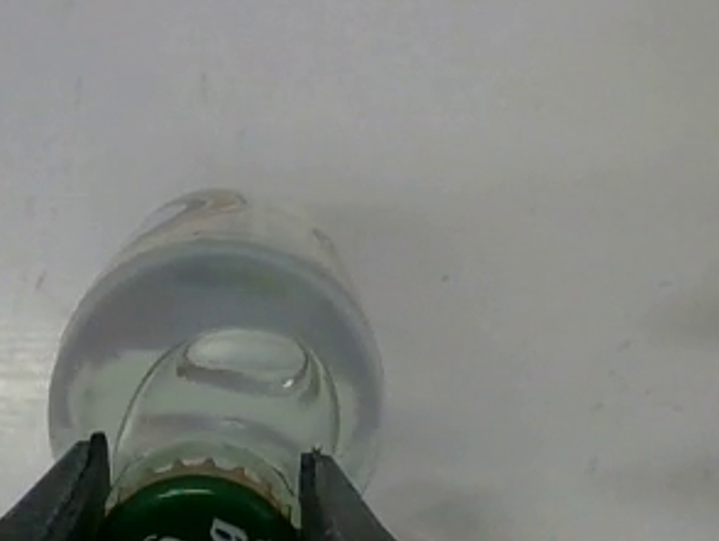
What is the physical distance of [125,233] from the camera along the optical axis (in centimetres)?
47.5

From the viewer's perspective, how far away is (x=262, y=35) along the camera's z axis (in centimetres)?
52.2

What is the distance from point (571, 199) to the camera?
0.539m

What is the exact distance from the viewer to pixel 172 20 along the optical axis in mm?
512

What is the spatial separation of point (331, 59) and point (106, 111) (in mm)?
124

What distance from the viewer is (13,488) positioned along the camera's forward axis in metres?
0.430

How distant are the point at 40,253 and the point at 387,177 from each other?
18.4 cm

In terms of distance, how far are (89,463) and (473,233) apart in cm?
40.1

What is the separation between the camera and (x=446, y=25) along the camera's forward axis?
1.802 ft

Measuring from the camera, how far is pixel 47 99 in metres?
0.484

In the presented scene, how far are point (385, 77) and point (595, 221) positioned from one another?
0.452 ft

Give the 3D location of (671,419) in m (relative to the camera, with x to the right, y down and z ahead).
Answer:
(0.163, 0.079, 0.518)

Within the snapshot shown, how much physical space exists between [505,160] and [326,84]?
0.343ft

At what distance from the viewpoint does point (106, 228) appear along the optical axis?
473mm

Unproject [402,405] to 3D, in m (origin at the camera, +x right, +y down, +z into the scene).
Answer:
(0.021, 0.068, 0.485)

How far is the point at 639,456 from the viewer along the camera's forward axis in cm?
50.8

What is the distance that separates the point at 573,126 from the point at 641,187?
50mm

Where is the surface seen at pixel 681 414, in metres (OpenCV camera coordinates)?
(0.168, 0.077, 0.521)
